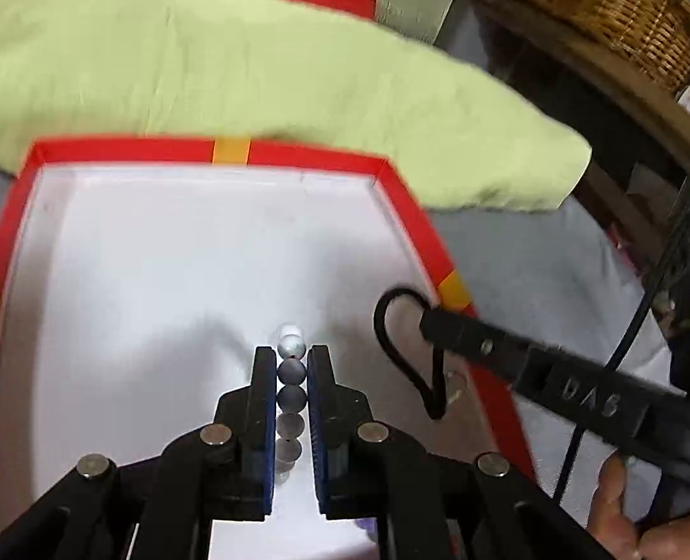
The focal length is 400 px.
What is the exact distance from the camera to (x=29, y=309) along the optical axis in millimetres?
155

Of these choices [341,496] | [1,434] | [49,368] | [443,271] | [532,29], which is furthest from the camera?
[532,29]

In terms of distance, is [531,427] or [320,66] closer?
[531,427]

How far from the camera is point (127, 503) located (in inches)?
2.30

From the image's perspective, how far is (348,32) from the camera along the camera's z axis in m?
0.330

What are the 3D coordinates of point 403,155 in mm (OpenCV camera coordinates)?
(52, -105, 321)

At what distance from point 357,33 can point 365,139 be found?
0.133 meters

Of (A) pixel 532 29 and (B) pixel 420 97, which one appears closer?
(B) pixel 420 97

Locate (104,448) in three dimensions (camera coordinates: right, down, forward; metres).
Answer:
(-0.102, 0.076, 0.137)

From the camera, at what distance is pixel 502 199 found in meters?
0.382

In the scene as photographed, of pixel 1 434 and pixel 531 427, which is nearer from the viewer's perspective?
pixel 1 434

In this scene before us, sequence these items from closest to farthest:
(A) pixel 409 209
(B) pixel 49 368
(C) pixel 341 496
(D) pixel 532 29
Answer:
1. (C) pixel 341 496
2. (B) pixel 49 368
3. (A) pixel 409 209
4. (D) pixel 532 29

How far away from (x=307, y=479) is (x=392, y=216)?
0.200 m

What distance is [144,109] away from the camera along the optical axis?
209mm

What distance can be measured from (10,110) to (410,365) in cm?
28.7

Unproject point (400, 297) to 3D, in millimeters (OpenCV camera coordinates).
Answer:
(36, 11, 249)

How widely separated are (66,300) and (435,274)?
22.4cm

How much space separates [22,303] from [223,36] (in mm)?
233

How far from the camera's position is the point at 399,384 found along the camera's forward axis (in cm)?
21.2

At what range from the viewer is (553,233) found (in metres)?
0.433

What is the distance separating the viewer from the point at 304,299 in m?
0.224

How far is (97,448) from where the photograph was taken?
13.6cm

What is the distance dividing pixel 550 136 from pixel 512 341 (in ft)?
1.148
